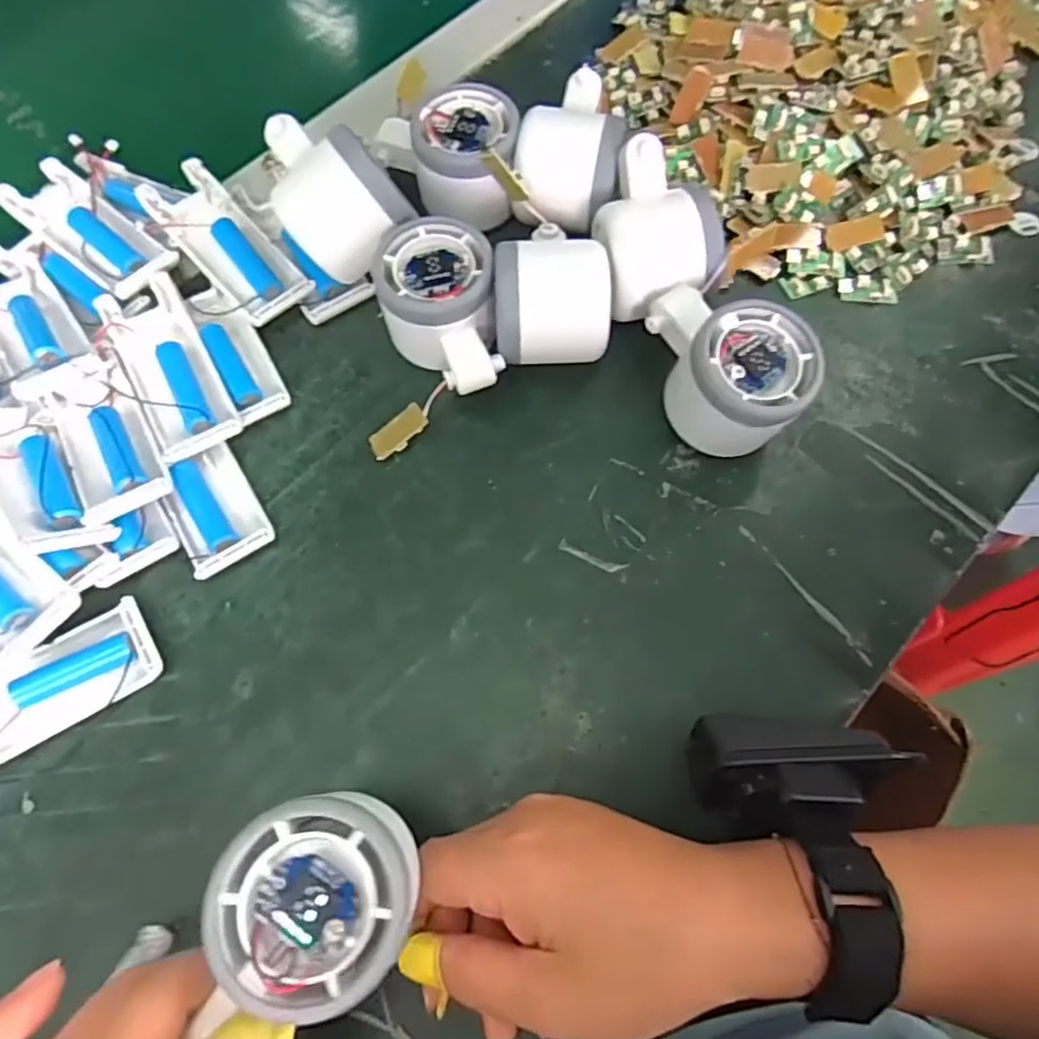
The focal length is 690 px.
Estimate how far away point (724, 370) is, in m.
0.304
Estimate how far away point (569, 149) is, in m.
0.353
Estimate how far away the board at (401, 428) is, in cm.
34.7
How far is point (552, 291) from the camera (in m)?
0.318
